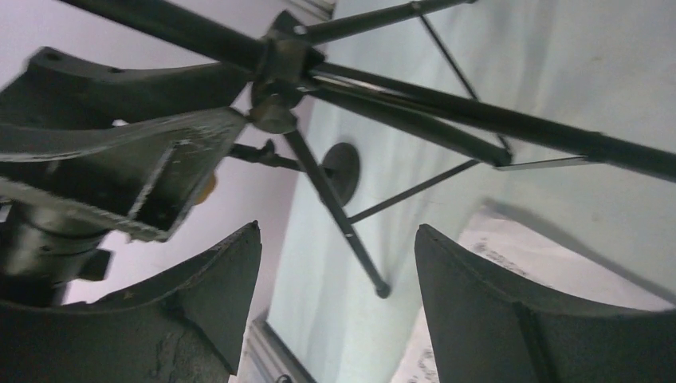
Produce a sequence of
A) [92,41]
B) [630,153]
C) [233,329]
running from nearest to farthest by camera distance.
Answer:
1. [233,329]
2. [630,153]
3. [92,41]

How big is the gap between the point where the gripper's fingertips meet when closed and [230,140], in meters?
0.074

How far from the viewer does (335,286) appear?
1.762 ft

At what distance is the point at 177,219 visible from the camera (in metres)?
0.190

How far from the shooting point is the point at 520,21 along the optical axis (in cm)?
35.3

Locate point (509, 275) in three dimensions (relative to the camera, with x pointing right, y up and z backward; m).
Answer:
(0.045, -0.023, -0.092)

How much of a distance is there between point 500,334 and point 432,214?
1.112ft

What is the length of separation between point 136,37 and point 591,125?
0.687m

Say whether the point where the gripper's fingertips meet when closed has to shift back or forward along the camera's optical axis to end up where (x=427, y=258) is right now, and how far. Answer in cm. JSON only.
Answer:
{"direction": "back", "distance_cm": 2.1}

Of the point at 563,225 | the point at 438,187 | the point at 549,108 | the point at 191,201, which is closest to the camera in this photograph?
the point at 191,201

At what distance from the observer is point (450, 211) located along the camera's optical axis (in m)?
0.383

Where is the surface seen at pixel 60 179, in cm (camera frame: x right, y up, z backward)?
(-13.5, 0.6, -16.3)

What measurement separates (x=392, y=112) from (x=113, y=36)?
24.52 inches

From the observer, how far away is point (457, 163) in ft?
1.266

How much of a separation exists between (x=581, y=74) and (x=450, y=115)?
0.692 ft

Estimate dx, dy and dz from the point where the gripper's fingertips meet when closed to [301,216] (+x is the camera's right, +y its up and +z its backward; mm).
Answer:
(-75, -32, -521)

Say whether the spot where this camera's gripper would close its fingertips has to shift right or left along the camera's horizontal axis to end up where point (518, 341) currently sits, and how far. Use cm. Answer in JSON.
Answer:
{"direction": "right", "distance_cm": 3.5}

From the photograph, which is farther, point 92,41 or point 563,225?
point 92,41

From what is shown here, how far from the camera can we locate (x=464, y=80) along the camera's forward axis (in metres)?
0.380

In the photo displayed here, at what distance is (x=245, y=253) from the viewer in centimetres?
12.5

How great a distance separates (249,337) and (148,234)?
0.670 m

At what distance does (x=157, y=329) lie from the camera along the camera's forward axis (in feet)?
0.212

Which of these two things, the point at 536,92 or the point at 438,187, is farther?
the point at 438,187

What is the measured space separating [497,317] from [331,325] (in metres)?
0.489

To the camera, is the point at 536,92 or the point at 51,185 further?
the point at 536,92

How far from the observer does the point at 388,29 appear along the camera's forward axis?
0.551 metres

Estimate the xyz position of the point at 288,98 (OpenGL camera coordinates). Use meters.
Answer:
(-0.027, 0.048, -0.177)
